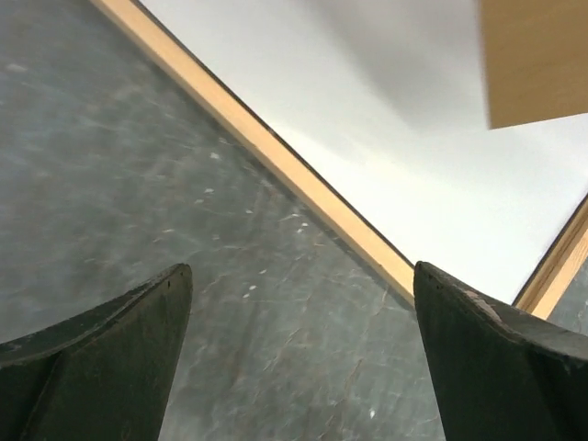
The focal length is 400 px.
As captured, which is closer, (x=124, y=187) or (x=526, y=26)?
(x=526, y=26)

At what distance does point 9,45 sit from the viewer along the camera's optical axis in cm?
27.7

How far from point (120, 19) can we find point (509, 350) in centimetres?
31.5

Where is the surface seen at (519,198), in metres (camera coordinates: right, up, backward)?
(0.199, 0.019, -0.343)

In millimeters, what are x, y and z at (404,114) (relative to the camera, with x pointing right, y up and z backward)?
(93, 89, -331)

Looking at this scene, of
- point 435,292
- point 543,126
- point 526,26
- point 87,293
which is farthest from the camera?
point 543,126

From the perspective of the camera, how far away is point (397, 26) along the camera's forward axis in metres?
0.339

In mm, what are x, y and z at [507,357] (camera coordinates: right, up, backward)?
(43, -28, -78)

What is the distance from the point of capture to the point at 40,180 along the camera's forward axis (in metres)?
0.271

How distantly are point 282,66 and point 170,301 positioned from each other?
0.241 metres

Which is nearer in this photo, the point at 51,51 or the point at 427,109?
the point at 51,51

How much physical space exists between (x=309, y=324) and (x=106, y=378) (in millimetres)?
221

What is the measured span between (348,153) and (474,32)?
172mm

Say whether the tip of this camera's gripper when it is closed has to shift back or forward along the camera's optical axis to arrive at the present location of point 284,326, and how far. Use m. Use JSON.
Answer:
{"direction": "forward", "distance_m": 0.142}

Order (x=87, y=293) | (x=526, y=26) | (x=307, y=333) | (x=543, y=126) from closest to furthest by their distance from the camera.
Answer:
1. (x=526, y=26)
2. (x=87, y=293)
3. (x=307, y=333)
4. (x=543, y=126)

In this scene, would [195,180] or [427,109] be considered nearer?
[195,180]

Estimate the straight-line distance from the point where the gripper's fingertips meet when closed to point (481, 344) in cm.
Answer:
7.3

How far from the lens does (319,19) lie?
324 millimetres

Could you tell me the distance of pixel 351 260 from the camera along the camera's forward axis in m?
0.307

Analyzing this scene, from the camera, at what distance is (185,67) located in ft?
0.953

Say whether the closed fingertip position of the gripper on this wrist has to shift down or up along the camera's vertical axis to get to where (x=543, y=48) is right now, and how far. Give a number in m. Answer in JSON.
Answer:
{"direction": "up", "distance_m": 0.097}

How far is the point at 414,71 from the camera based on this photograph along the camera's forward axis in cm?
33.7

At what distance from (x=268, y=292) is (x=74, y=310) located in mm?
130

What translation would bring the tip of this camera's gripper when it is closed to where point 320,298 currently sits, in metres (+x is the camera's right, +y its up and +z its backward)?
(0.017, -0.039, -0.150)

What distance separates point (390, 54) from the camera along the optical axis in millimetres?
334

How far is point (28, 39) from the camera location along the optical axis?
279mm
